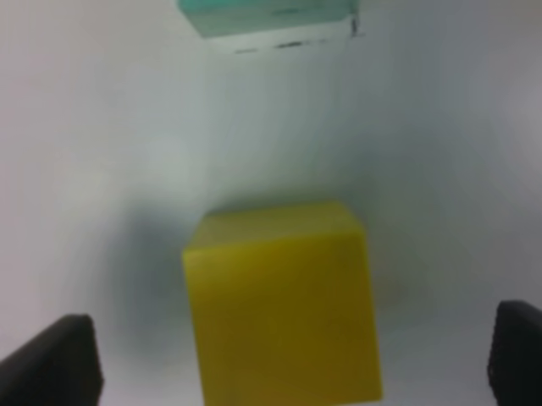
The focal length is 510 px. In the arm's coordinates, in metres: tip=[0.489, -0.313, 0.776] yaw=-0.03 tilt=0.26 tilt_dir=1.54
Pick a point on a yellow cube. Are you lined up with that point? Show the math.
Yellow cube: pixel (283, 305)
Spot straight below the gripper: (289, 337)
Offset right in the picture: about -0.001 m
Offset up in the picture: about 0.009 m
Picture right, in the arm's axes = (cos(yaw), sin(yaw)) = (cos(-0.03), sin(-0.03)) = (1.000, -0.030)
Picture up, in the arm's axes = (-sin(yaw), cos(yaw)) = (0.030, 1.000)
Move = offset right * picture right + offset up * picture up = -0.001 * (1.000, -0.030) + 0.009 * (0.030, 1.000) = (-0.001, 0.009) m
Goal = tip + move = (0.489, -0.313) + (-0.001, 0.009) = (0.488, -0.304) m
Length of the move = sqrt((-0.001)^2 + 0.009^2) = 0.009 m
Lined up (within 0.02 m)? 0.009 < 0.02, so yes
